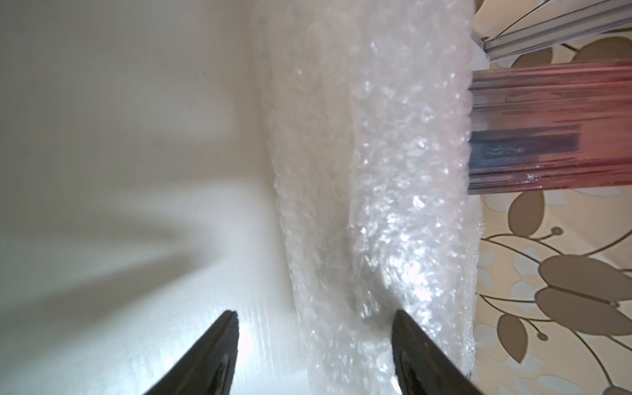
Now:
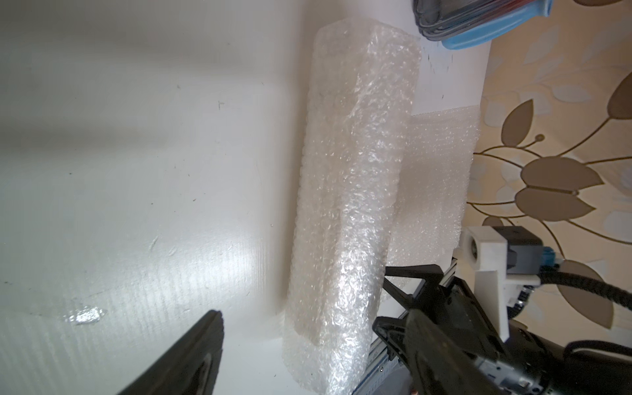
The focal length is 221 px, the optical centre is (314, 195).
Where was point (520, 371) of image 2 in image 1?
moved
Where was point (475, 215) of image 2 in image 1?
[488, 310]
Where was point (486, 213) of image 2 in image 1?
[501, 309]
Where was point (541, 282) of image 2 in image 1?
moved
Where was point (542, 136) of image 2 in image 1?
[560, 230]
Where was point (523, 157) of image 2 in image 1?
[539, 251]
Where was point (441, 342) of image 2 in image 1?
on the gripper
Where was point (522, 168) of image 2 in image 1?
[540, 263]
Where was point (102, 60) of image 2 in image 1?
out of view
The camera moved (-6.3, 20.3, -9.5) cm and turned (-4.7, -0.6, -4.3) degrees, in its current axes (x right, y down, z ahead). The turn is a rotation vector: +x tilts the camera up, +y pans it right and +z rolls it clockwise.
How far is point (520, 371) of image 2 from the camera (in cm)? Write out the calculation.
In image 1: it moved, so can't triangulate
Depth by eye ≈ 19.6 cm
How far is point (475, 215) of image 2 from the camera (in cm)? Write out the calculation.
In image 1: (488, 310)
Lens distortion: small, but non-square pixels can throw off triangulation
Depth by eye ≈ 67.3 cm
